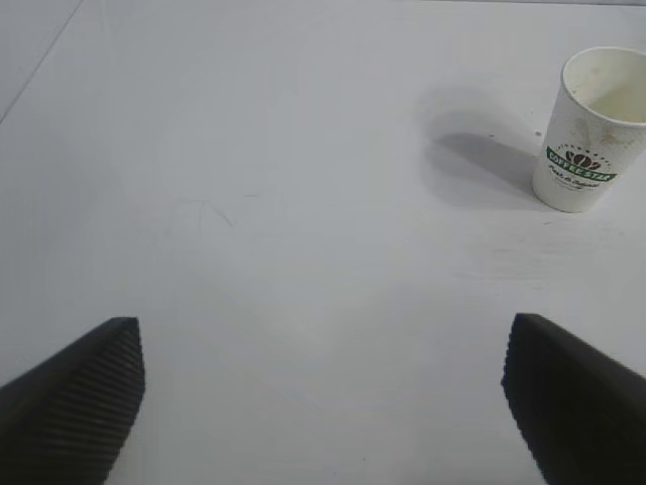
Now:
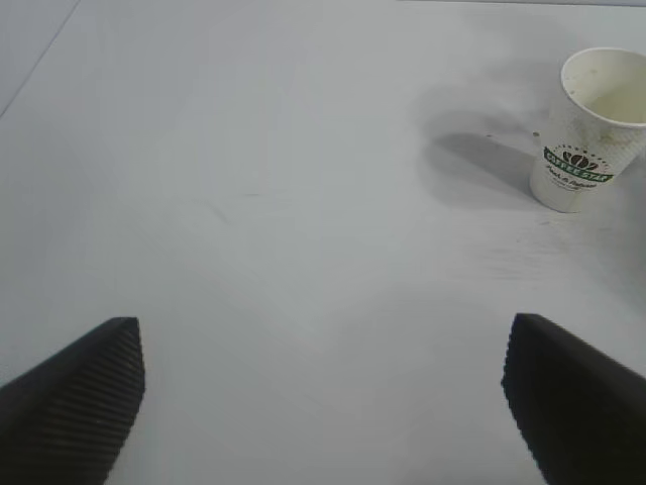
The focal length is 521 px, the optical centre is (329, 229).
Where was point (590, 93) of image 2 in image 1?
[592, 92]
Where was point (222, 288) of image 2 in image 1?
[223, 288]
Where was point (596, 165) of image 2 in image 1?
[598, 164]
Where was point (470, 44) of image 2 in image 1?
[473, 45]
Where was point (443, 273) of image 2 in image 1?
[445, 273]
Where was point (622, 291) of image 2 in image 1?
[625, 291]
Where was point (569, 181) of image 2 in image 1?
[572, 180]
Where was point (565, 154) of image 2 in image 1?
[568, 153]
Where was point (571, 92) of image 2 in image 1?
[573, 91]
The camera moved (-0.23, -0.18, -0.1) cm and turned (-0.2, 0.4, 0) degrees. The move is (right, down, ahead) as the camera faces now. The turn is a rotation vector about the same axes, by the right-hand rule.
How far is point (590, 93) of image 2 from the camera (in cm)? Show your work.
In image 1: (592, 92)
Lens distortion: small
Corrected for the turn = (592, 92) rotated by (0.2, -0.4, 0) degrees = (588, 91)
Parallax in x = 588 - 590 = -2 px, too small to triangulate
Depth by eye ≈ 43.6 cm
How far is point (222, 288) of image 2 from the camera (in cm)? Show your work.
In image 1: (223, 288)
Lens distortion: small
Corrected for the turn = (223, 288) rotated by (0.2, -0.4, 0) degrees = (219, 286)
Parallax in x = 219 - 222 = -3 px, too small to triangulate
Depth by eye ≈ 41.4 cm
